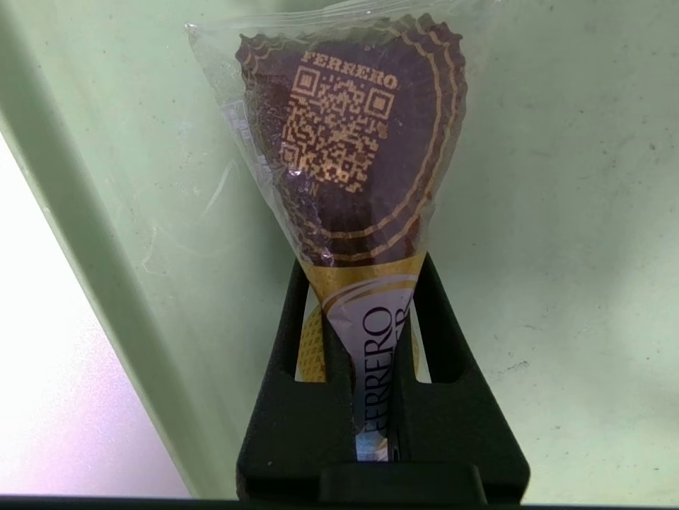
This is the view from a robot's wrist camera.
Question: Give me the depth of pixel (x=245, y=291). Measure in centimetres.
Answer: 13.2

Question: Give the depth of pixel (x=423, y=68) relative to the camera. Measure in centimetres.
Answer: 7.6

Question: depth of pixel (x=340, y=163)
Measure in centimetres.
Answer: 7.6

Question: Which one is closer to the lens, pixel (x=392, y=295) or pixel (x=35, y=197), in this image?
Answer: pixel (x=392, y=295)

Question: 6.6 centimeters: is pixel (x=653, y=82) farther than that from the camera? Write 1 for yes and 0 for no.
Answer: 1

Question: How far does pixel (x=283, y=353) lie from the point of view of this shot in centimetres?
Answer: 8.5

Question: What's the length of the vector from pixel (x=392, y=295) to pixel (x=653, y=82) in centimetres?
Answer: 8.2

